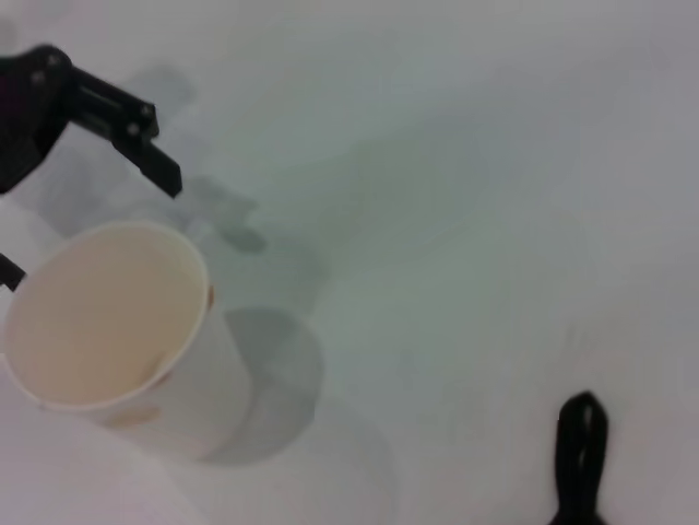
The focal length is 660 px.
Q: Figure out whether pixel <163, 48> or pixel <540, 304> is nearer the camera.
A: Pixel <540, 304>.
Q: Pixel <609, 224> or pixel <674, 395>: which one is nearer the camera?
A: Pixel <674, 395>.
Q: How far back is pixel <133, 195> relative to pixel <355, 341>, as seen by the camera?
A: 8 cm.
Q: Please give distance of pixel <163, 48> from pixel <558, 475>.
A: 38 cm.
